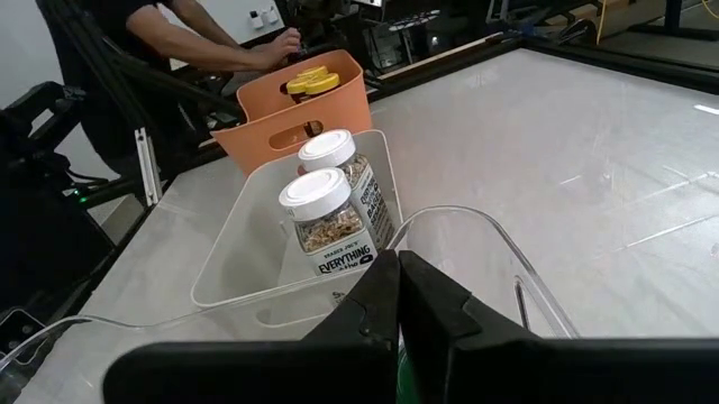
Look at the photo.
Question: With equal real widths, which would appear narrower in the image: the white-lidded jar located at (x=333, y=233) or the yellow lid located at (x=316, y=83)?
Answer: the yellow lid

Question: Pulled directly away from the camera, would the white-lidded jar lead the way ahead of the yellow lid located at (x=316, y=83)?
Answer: no

